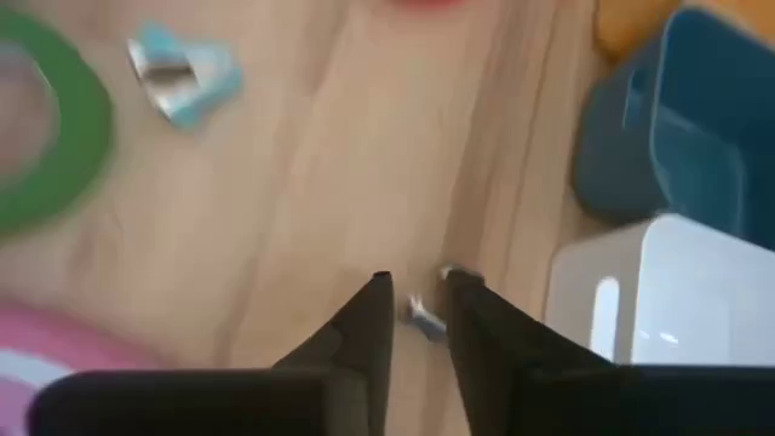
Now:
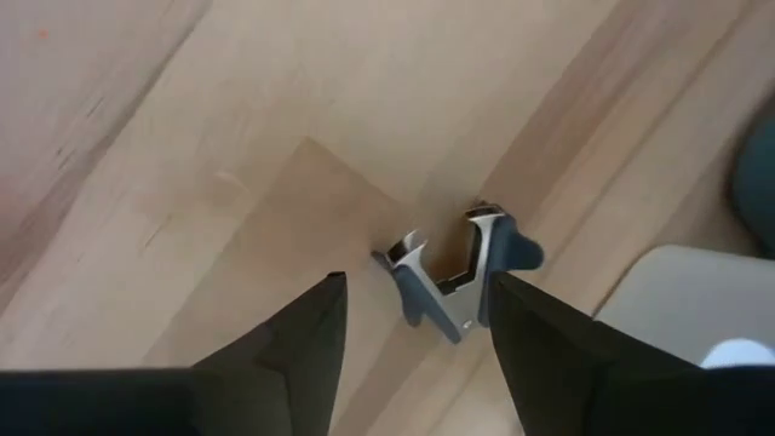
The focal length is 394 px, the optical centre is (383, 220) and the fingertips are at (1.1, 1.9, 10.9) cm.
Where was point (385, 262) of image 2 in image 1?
[405, 319]
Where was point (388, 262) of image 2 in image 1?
[406, 318]
